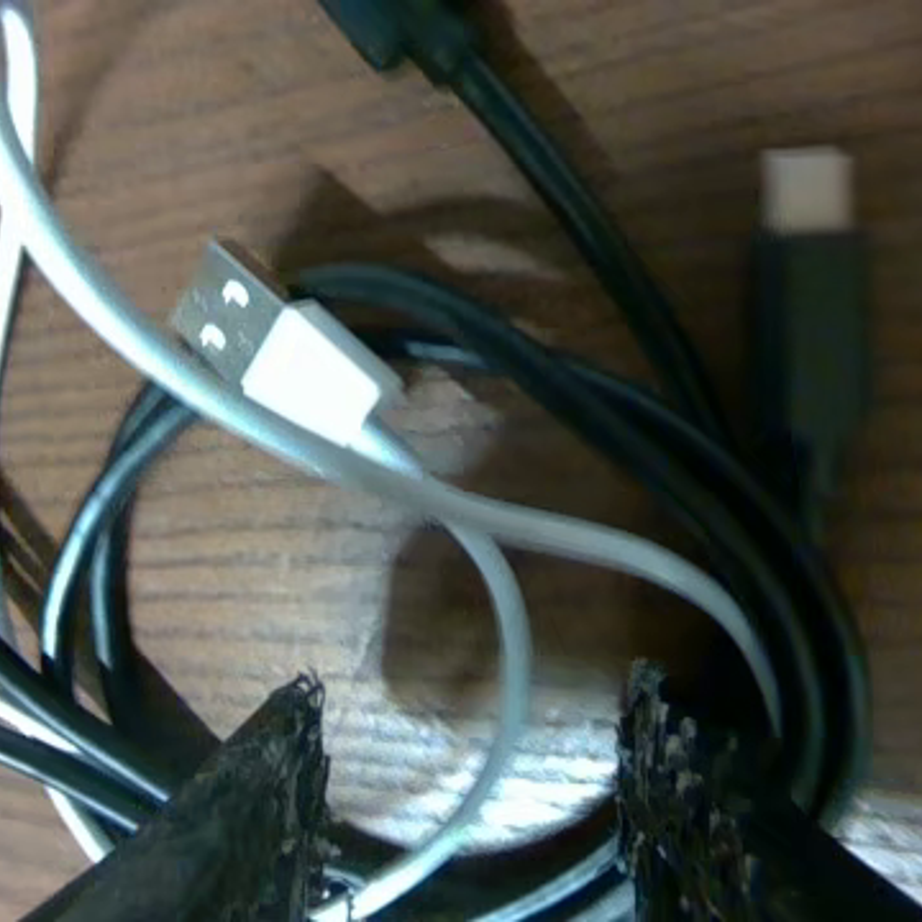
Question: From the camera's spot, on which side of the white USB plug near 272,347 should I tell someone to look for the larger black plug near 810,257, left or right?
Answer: right

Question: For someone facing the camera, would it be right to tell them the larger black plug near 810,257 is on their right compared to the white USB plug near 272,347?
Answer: no

